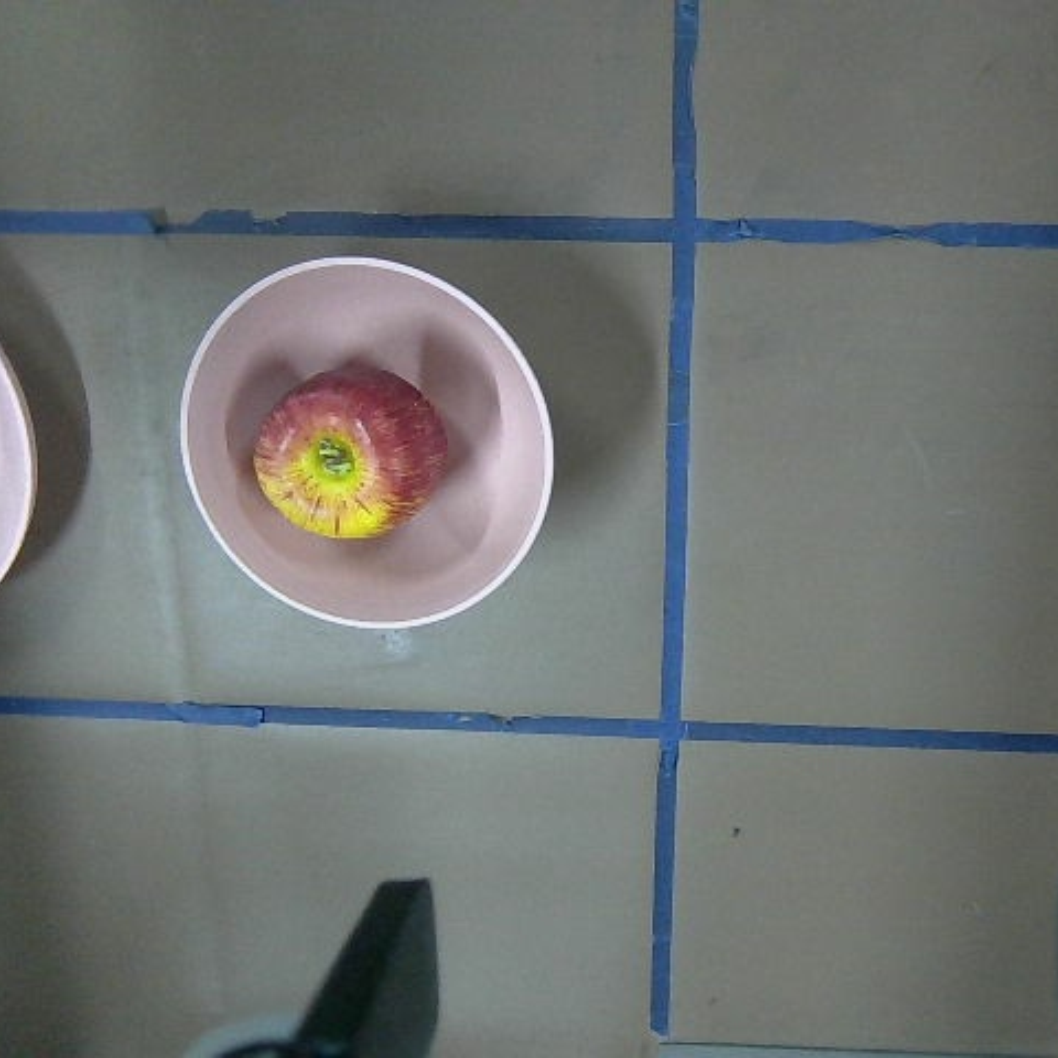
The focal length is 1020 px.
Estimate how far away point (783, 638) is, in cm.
49.0
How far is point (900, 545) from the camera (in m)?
0.474
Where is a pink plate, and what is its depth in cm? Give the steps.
Position in the image: (322, 314)
Edges: (181, 443), (552, 443)
Apparent size = 552 - 181 = 371 px
Physical size ≈ 14.8 cm
Depth = focal length × physical size / apparent size = 1020 × 14.8 / 371 = 40.7 cm
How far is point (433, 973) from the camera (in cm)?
14.6
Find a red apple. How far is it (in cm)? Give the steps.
Position in the image: (353, 446)
Edges: (286, 517), (415, 388)
Apparent size = √((415 - 286)² + (517 - 388)²) = 182 px
Physical size ≈ 7.5 cm
Depth = focal length × physical size / apparent size = 1020 × 7.5 / 182 = 42.0 cm
